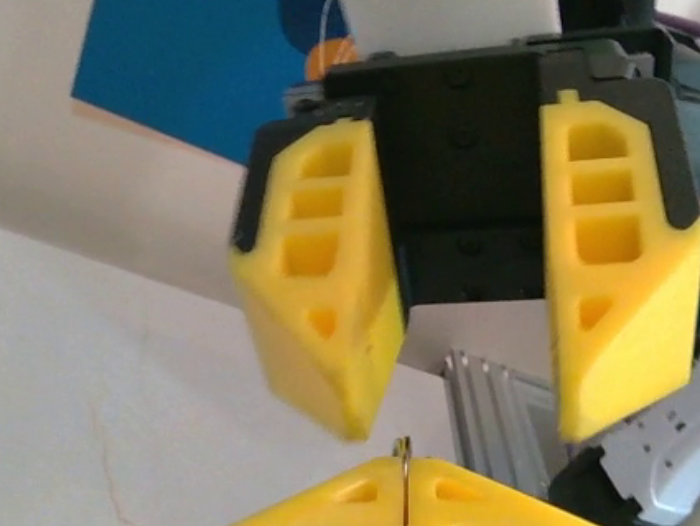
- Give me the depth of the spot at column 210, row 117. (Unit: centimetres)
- around 65.7 centimetres
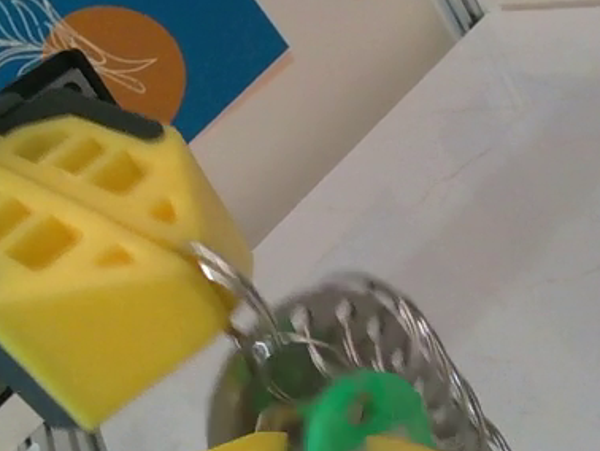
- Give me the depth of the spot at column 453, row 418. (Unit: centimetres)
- around 11.5 centimetres
